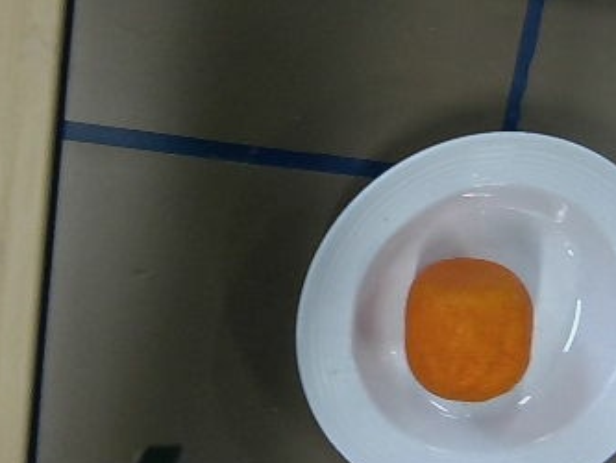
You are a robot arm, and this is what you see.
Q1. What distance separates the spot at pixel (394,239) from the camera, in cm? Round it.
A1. 46

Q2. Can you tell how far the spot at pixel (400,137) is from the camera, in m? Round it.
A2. 0.47

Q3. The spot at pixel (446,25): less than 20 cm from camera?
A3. no

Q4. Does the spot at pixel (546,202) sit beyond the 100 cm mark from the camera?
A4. no

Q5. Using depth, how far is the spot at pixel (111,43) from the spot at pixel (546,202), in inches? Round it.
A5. 10

